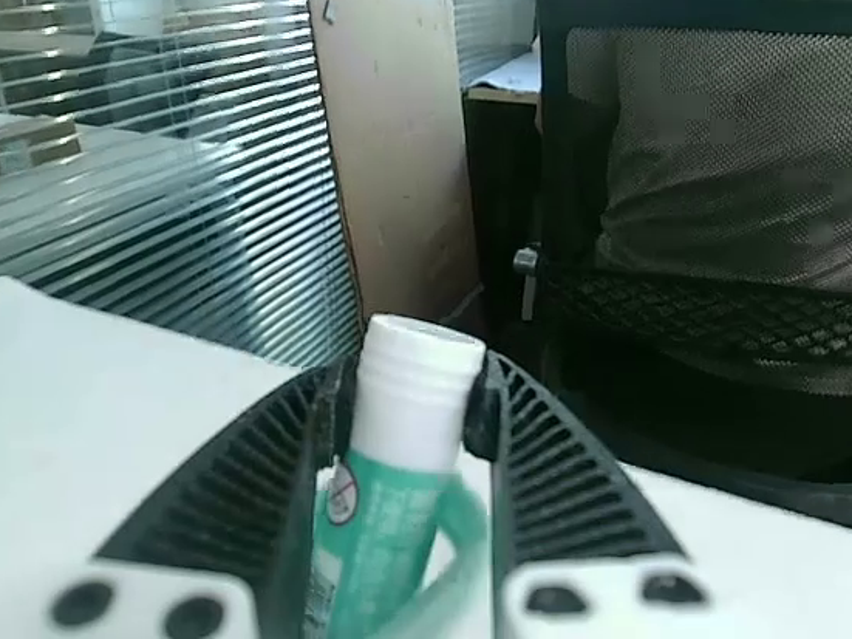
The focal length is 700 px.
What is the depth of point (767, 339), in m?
0.751
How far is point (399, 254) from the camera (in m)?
1.313
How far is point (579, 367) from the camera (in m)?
0.887
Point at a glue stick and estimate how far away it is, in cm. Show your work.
Location: (418, 367)
Opposite edges: (336, 472), (439, 500)
Span in pixels = sqrt((439 - 336)^2 + (500 - 472)^2) = 107 px
Physical span ≈ 1.9 cm
Distance = focal length * physical span / span in pixels = 700 * 1.9 / 107 = 12.4 cm
